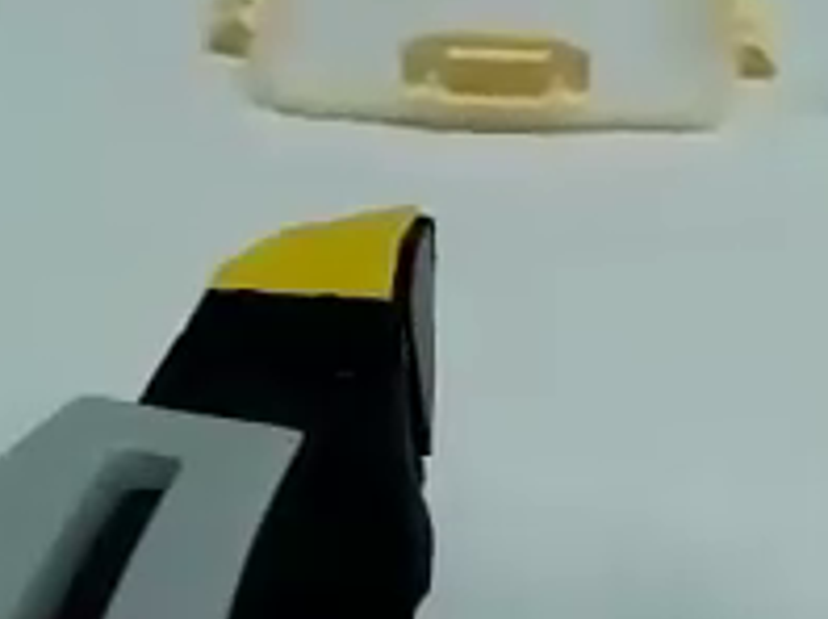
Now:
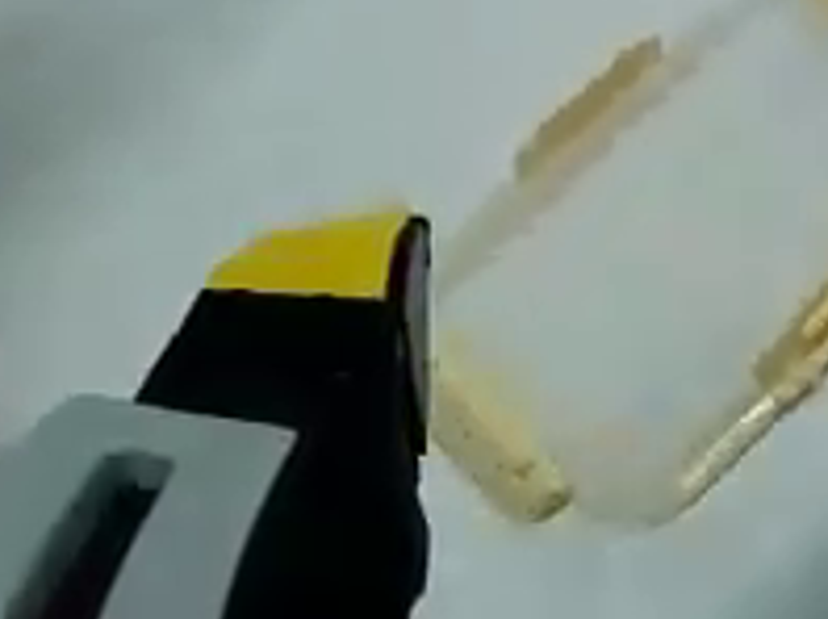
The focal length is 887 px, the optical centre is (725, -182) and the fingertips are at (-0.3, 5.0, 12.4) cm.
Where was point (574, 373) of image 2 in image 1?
[319, 6]
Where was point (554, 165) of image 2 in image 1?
out of view
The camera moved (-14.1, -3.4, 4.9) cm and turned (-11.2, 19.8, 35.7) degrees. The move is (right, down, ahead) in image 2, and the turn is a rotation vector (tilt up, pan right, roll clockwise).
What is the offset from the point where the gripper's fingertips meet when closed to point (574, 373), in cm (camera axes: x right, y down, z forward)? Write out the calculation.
Match in image 1: (319, 6)
Lens distortion: significant, but it mostly cancels in the depth
Corrected for the turn = (319, 6) rotated by (11.2, -19.8, -35.7) degrees = (104, 195)
Shift in x = 104 − 574 = -470 px
Pixels from centre = 104 − 725 = -621 px
Depth = (focal length × move right − pixels from centre × move ahead) / shift = (887 × (-14.1) − (-621) × 4.9) / (-470) = (-12506.7 − (-3042.9)) / (-470) = -9463.8 / (-470) = 20.1 cm
Right of the camera ≈ -4.0 cm
Down from the camera ≈ 14.8 cm
Offset = (right, down, depth) − fingertips = (-4.0, 14.8, 20.1) − (-0.3, 5.0, 12.4) = (-3.7, 9.8, 7.7) cm
Between the fingers? no
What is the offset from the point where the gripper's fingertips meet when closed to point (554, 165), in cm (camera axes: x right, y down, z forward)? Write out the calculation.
Match in image 1: out of view, so can't triangulate
Estimated depth ≈ 26.2 cm
Right of the camera ≈ -5.4 cm
Down from the camera ≈ 11.0 cm
Offset = (right, down, depth) − fingertips = (-5.4, 11.0, 26.2) − (-0.3, 5.0, 12.4) = (-5.1, 6.0, 13.8) cm
Between the fingers? no
